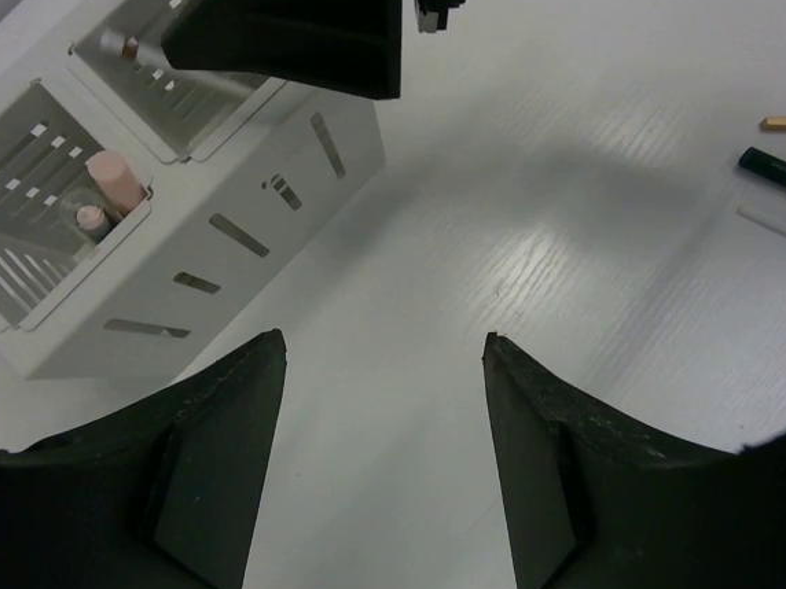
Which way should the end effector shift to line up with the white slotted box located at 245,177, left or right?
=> left
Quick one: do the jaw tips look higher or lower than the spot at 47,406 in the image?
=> higher
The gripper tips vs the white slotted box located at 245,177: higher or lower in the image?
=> lower
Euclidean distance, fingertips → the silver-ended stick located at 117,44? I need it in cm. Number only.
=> 19.8
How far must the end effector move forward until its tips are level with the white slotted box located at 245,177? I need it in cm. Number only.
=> 9.7
